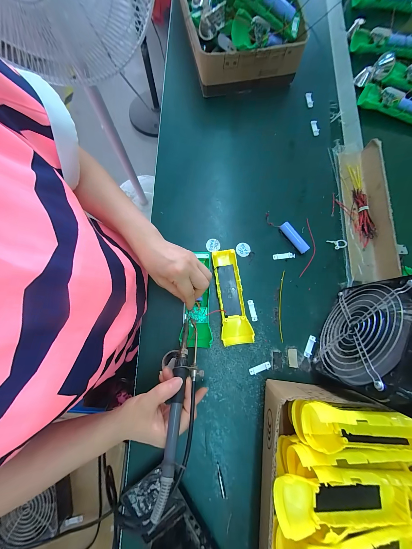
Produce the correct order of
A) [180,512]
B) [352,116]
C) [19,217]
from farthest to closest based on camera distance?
[352,116], [180,512], [19,217]

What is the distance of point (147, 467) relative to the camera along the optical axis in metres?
0.309

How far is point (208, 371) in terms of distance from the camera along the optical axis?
33.9 centimetres

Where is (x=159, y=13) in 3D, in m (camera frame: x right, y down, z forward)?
(-0.346, -1.924, 1.491)

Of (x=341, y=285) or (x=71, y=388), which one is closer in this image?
(x=71, y=388)

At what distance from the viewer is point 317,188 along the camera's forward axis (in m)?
0.421

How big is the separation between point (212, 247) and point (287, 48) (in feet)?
1.406

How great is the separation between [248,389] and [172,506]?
19.2 centimetres

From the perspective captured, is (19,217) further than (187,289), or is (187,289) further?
(187,289)

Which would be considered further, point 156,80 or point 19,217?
point 156,80

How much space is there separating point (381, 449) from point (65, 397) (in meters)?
0.372

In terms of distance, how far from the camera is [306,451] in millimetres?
245

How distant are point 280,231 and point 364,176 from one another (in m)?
0.207

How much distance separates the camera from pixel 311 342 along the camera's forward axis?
1.144 ft

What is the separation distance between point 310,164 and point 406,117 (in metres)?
0.269

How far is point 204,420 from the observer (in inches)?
12.71

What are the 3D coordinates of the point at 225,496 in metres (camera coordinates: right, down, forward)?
(0.029, 0.329, 0.299)

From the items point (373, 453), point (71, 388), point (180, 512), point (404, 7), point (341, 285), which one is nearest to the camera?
point (71, 388)

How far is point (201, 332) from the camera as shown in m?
0.348

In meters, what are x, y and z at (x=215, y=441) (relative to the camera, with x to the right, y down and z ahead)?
(0.015, 0.262, 0.318)

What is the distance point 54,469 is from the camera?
246mm

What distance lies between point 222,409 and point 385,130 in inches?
29.07

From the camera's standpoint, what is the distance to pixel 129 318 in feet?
0.877
